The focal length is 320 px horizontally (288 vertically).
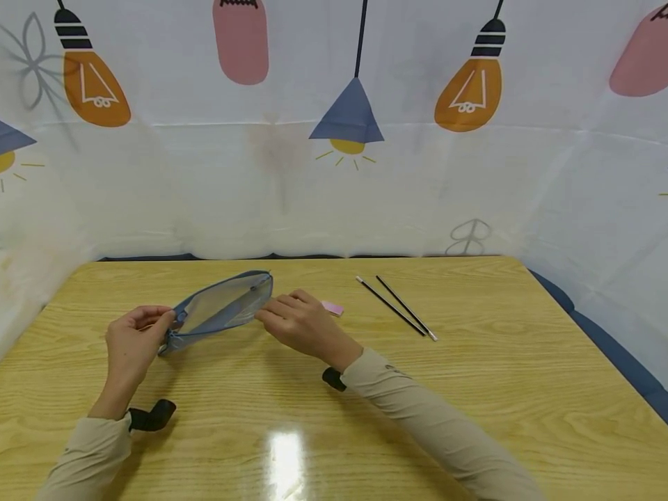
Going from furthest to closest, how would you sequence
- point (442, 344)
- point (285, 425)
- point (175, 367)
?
point (442, 344) → point (175, 367) → point (285, 425)

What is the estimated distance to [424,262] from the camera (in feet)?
2.480

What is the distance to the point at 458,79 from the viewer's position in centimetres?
53.6

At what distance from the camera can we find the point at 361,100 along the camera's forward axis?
1.718ft

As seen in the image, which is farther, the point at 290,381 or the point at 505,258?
the point at 505,258

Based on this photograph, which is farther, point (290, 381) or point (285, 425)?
point (290, 381)

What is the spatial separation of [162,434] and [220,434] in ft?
0.262

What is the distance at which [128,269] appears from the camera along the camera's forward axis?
2.181ft

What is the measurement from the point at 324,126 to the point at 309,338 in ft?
1.302

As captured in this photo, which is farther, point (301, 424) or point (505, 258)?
point (505, 258)

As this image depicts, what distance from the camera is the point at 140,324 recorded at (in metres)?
0.423

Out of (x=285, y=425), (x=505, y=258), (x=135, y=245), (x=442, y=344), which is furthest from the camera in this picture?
(x=505, y=258)

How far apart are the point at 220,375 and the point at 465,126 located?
625mm

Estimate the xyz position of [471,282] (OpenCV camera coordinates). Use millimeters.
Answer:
(288, 75, 703)

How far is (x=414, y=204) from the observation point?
68.8 centimetres

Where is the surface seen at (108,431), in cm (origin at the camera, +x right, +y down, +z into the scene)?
(-24.4, 21.9, 32.3)

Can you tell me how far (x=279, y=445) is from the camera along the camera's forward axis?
0.416 metres

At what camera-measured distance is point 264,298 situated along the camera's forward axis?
535 mm

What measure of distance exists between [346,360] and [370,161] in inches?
15.48

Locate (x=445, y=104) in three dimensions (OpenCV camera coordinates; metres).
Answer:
(0.187, -0.274, 0.560)

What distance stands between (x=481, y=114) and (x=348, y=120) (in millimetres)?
228

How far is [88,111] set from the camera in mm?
494

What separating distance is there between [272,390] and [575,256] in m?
0.631
